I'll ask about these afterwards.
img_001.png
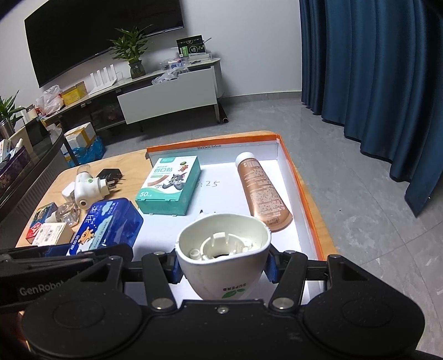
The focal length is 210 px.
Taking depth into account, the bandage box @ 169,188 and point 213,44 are 60.9 inches apart.
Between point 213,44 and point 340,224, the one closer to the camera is point 340,224.
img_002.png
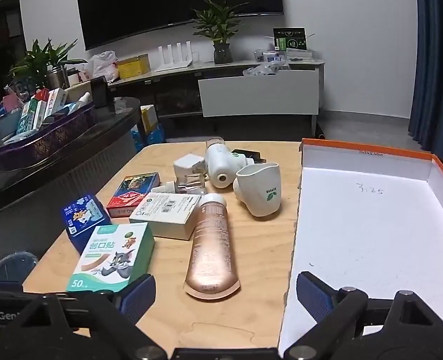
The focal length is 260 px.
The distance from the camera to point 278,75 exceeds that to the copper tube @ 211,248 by 38.2 inches.
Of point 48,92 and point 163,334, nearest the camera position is point 163,334.
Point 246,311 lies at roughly 8.4 inches from the camera.
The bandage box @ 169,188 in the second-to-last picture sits 11.0 inches from the camera.
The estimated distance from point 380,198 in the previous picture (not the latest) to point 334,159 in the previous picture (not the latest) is 13.2 inches.
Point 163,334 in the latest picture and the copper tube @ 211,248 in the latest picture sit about 3.8 inches from each other.
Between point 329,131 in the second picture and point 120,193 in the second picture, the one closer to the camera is point 120,193 in the second picture.
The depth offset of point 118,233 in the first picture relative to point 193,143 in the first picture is -7.1 inches.
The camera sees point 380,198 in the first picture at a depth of 29.0 inches.
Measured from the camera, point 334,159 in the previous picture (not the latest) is 38.4 inches away.
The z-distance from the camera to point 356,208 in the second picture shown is 12.3 inches.
